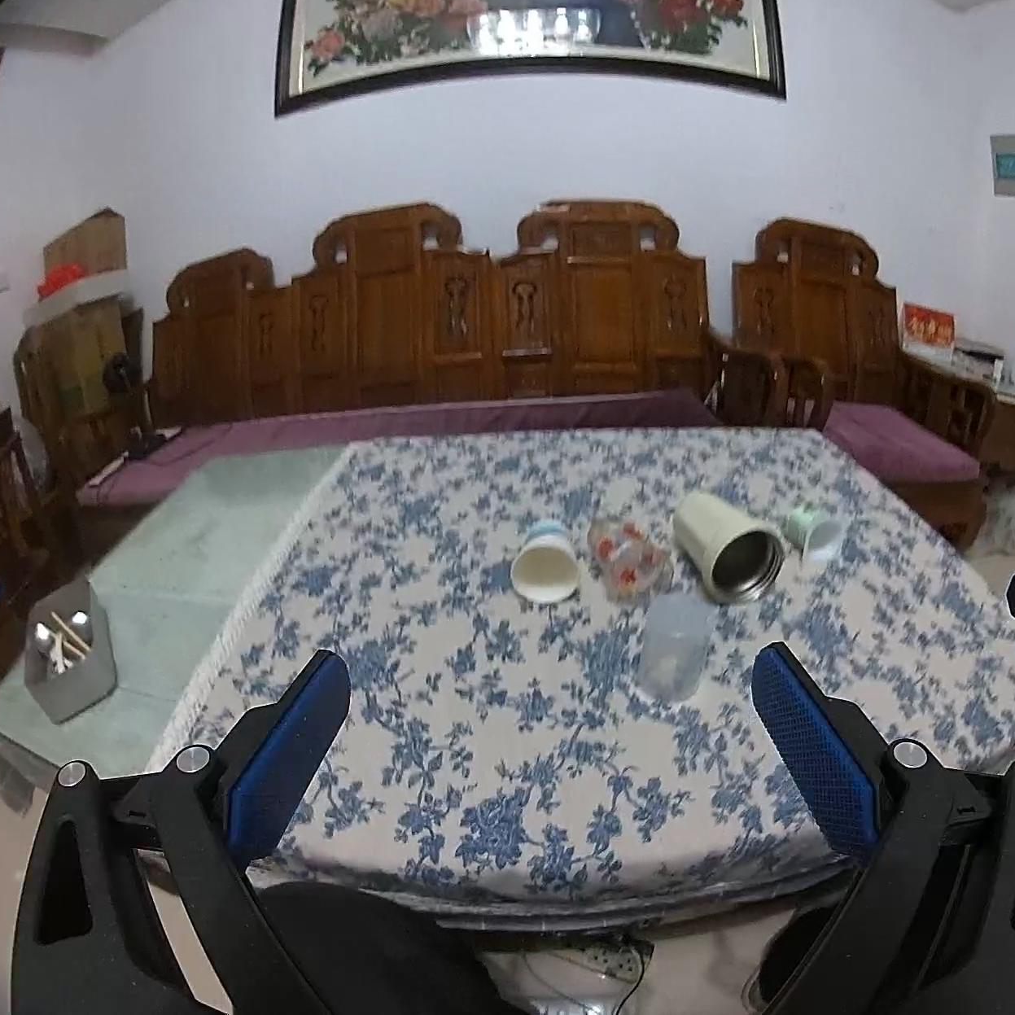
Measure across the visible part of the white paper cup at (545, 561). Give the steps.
True size ≈ 6.7 cm
Edge pixels: (513, 561), (577, 561)
Size in the image = 577 − 513 = 64 px
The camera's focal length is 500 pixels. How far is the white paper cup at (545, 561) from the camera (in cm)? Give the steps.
Distance = focal length × true size ÷ size in the image = 500 × 6.7 ÷ 64 = 52.3 cm
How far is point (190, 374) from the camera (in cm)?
151.7
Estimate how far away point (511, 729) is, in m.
0.387
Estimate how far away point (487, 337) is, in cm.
153.6
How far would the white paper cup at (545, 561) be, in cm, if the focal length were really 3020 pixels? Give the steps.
Distance = focal length × true size ÷ size in the image = 3020 × 6.7 ÷ 64 = 316.2 cm
